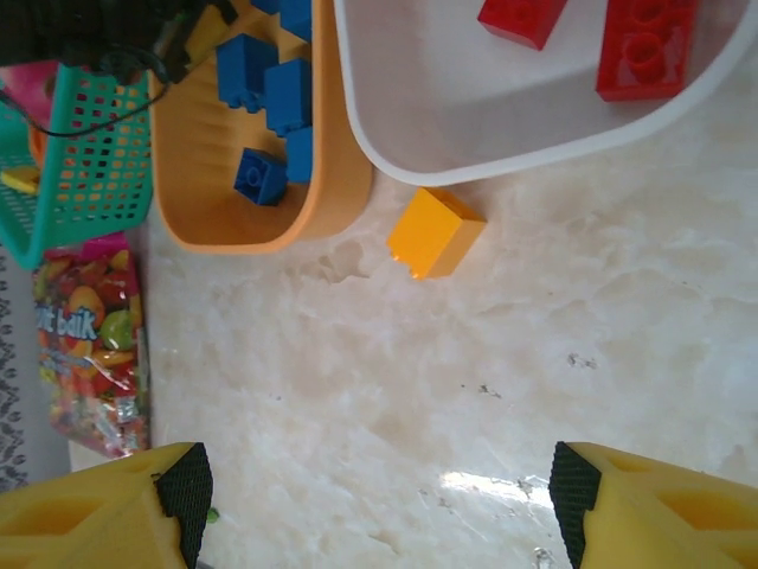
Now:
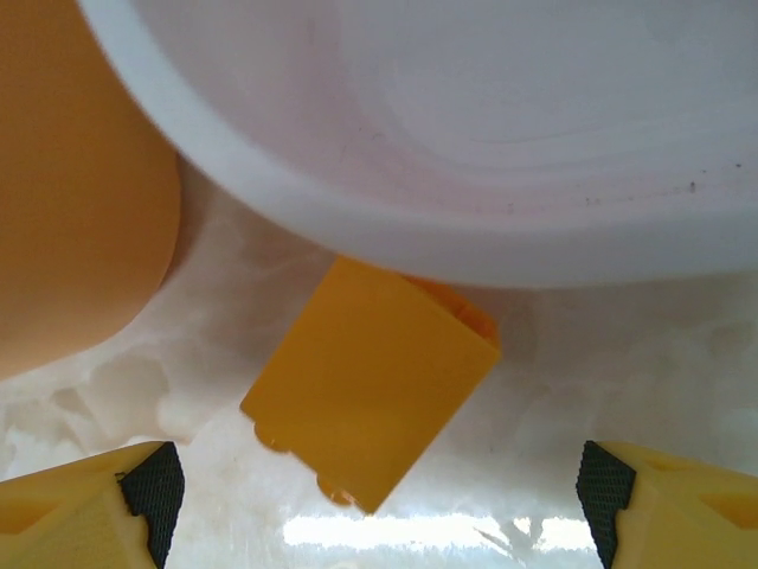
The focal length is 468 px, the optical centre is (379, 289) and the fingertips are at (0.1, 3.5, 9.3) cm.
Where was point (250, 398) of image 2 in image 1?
[390, 239]
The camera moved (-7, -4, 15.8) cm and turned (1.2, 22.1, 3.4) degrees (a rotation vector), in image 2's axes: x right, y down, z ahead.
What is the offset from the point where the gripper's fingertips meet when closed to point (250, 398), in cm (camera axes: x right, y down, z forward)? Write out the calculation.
Same point in image 1: (390, 239)
Lens distortion: small
With the camera's turn undone = (390, 239) rotated by (-1.2, -22.1, -3.4) degrees = (199, 251)
Parallax in y = 251 - 398 = -147 px
Pixels from centre = 251 - 289 = -38 px
Depth = (focal length × move down - pixels from centre × move ahead) / parallax = (468 × (-4) - (-38) × 15.8) / (-147) = (-1872 - (-600.4)) / (-147) = -1271.6 / (-147) = 8.7 cm
Right of the camera = (x - centre x) × depth / focal length = (250 - 379) × 8.7 / 468 = -2.4 cm
Down from the camera = (y - centre y) × depth / focal length = (398 - 289) × 8.7 / 468 = 2.0 cm
Offset = (right, down, depth) - fingertips = (-2.4, 2.0, 8.7) - (0.1, 3.5, 9.3) = (-2.5, -1.5, -0.6) cm
If I closed now, would that point be between the fingertips? maybe
